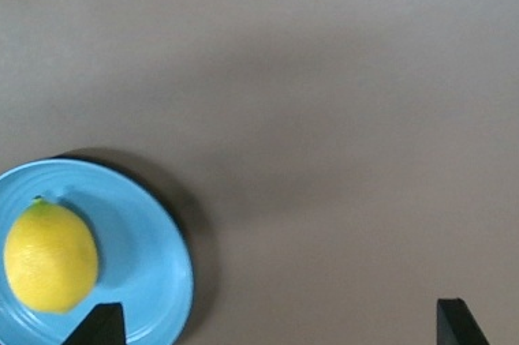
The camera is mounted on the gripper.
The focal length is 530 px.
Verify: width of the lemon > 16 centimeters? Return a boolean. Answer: false
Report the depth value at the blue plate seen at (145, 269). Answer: 44 centimeters
